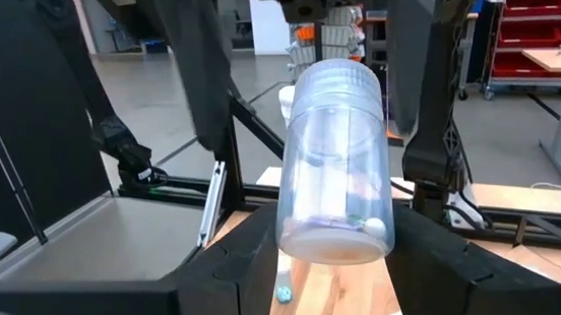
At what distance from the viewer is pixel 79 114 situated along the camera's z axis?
2.120 m

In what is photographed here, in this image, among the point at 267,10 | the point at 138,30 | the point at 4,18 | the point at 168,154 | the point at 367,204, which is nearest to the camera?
the point at 367,204

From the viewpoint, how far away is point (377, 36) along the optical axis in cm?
357.1

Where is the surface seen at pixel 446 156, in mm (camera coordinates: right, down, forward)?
(237, -1, 456)

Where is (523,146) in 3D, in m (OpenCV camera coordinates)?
(1.972, -0.087, 2.540)

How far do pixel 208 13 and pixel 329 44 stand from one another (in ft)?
8.066

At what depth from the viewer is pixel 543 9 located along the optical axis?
3170 millimetres

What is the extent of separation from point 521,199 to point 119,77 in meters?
5.897

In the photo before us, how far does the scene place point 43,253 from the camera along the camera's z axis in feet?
6.232

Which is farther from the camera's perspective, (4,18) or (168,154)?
(168,154)

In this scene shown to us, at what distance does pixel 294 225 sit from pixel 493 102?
427.7 centimetres

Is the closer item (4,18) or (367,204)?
(367,204)

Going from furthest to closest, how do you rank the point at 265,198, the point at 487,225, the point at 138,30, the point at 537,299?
the point at 265,198 > the point at 487,225 > the point at 138,30 > the point at 537,299

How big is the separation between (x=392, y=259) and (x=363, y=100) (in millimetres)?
48

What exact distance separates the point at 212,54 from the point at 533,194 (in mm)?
708

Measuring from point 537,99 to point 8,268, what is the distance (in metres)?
4.708

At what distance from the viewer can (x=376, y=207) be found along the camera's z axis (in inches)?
3.21

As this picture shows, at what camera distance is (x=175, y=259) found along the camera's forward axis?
5.750 feet

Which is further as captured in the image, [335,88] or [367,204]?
[335,88]

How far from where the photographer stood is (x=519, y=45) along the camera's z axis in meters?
3.328

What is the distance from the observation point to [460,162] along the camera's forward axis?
47.2 cm

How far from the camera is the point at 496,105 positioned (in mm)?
3453

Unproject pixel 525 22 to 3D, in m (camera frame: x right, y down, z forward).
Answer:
(2.570, -1.411, 3.274)
